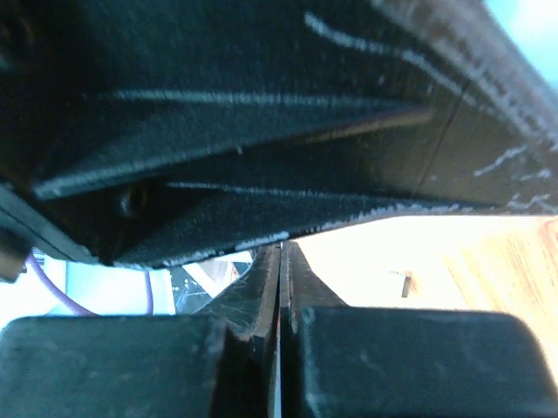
The picture puts the spot at (263,250) at a depth of 131 mm.
Of the spot at (193,238) and the spot at (470,295), the more distant from the viewpoint is the spot at (470,295).
Between the spot at (125,146) and the spot at (401,264), the greater distance from the camera belongs to the spot at (401,264).
Relative to the camera, the spot at (470,347) sits at a depth of 32 mm.
